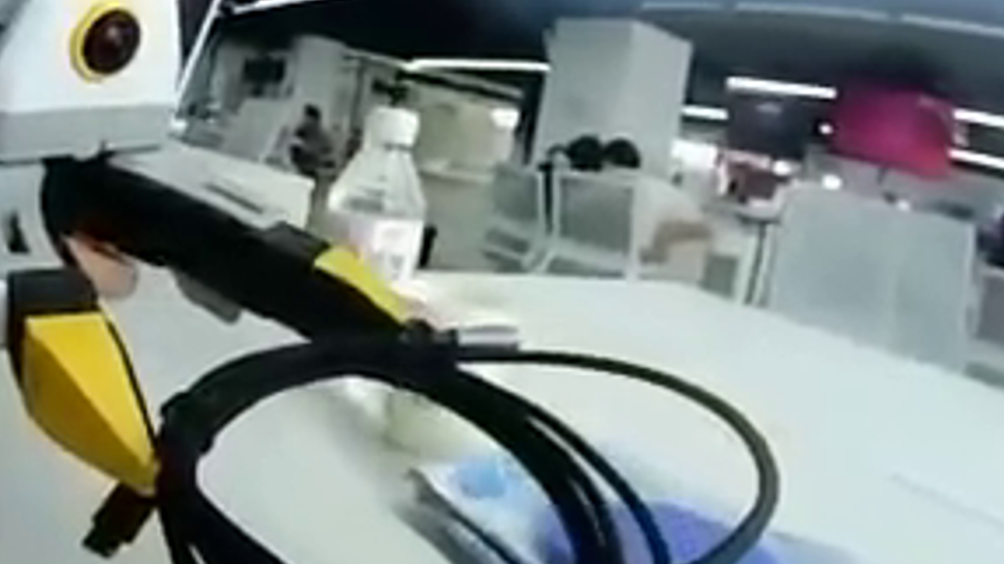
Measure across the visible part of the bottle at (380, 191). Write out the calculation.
True size ≈ 5.8 cm
Edge pixels: (333, 182), (426, 200)
Apparent size = √((426 − 333)² + (200 − 182)²) = 95 px
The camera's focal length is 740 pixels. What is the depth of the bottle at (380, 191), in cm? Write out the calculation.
Distance from the camera = focal length × true size ÷ apparent size = 740 × 5.8 ÷ 95 = 45.2 cm
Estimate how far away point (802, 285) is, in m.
1.44
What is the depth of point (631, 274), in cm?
307.0
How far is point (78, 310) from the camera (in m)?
0.17
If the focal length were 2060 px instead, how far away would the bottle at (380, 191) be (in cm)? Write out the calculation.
Distance from the camera = focal length × true size ÷ apparent size = 2060 × 5.8 ÷ 95 = 125.8 cm
